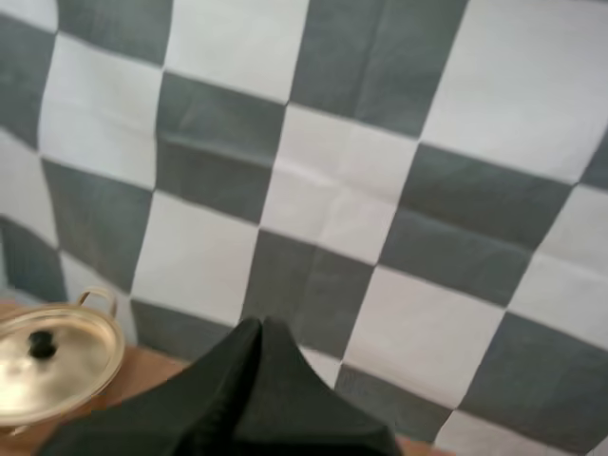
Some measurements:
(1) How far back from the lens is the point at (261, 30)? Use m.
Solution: 0.410 meters.
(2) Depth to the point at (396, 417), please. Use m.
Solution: 0.513 meters.
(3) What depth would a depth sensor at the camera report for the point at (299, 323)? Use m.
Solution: 0.510 meters.
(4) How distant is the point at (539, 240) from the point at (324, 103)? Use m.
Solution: 0.280 meters.
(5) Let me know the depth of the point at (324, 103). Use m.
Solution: 0.418 meters.
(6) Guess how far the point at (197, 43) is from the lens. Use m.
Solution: 0.428 meters.
